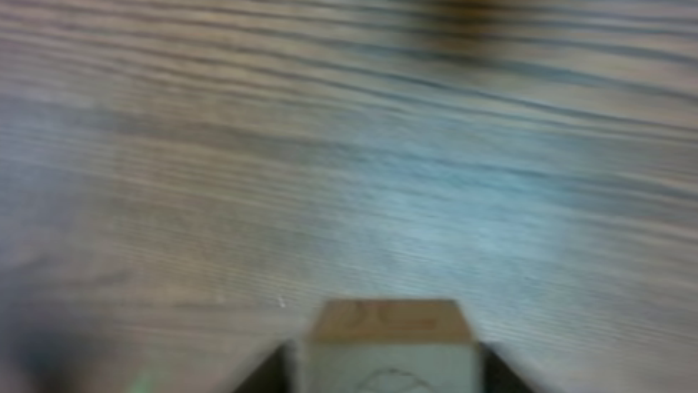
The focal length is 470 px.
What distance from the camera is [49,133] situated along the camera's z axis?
199 millimetres

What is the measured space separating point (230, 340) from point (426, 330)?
7.52 inches

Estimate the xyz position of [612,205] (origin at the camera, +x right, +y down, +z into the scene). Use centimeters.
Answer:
(8.6, 0.3, 14.4)

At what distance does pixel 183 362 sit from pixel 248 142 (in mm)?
168

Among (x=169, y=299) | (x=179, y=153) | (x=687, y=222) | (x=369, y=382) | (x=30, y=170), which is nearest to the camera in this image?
(x=369, y=382)

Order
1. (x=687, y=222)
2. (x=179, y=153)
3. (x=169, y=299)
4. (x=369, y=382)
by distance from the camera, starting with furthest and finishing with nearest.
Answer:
(x=169, y=299) > (x=179, y=153) > (x=687, y=222) > (x=369, y=382)

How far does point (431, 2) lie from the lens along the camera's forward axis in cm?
12.6

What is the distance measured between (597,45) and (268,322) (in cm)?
18.5

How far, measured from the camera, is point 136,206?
0.688 feet

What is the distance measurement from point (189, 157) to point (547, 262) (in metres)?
0.141

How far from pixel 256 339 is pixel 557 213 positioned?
16.4cm

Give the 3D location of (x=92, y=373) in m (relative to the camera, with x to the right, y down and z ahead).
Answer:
(-0.170, 0.118, 0.321)

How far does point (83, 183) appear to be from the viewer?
0.211m

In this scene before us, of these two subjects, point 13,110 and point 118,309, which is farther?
point 118,309

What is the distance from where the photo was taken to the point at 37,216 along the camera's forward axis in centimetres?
23.5

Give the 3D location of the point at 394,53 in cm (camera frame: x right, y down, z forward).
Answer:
(1.4, -4.3, 13.7)

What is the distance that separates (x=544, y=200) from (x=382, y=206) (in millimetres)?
56

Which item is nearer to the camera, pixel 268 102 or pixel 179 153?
pixel 268 102

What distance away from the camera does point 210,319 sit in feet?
0.802

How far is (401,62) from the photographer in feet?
0.453

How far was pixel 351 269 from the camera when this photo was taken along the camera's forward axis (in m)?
0.194

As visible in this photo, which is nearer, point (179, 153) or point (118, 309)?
point (179, 153)

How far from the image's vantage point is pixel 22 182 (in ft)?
0.732
